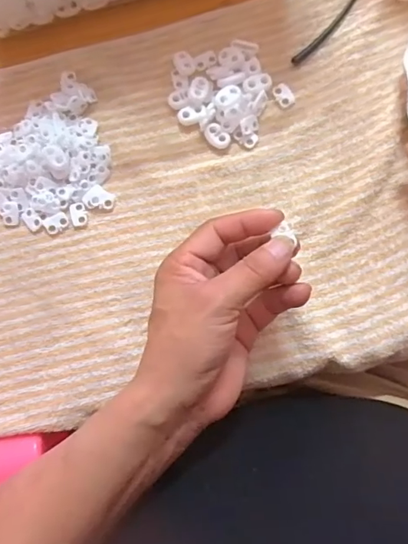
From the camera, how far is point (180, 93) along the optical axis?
1.209 ft

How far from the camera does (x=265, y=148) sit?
368 mm

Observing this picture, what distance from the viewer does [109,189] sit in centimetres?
36.0

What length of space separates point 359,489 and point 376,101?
0.956 feet

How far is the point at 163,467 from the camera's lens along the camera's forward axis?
288 mm

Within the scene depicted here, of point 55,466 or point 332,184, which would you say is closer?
point 55,466

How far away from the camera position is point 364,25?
1.251ft

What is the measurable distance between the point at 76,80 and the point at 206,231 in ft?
0.59

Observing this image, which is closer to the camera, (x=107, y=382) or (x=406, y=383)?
(x=107, y=382)

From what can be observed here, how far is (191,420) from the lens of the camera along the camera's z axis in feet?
0.92

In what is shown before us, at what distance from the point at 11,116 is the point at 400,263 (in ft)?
1.06

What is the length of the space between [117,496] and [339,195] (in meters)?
0.26

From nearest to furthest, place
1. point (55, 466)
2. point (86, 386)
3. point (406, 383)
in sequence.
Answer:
point (55, 466)
point (86, 386)
point (406, 383)

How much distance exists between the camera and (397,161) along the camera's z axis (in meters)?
0.37

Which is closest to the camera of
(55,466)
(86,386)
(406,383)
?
(55,466)

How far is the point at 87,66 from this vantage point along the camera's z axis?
0.38 meters

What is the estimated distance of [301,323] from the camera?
0.34m

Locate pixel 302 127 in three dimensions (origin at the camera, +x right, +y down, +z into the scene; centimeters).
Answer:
(7.3, -11.1, 37.1)

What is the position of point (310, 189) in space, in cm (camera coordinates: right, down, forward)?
(7.8, -6.2, 36.5)

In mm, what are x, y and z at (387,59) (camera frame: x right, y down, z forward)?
(140, -166, 386)

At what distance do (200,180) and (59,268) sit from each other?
0.13m

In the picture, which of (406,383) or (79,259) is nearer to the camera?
(79,259)

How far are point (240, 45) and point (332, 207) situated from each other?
5.71 inches
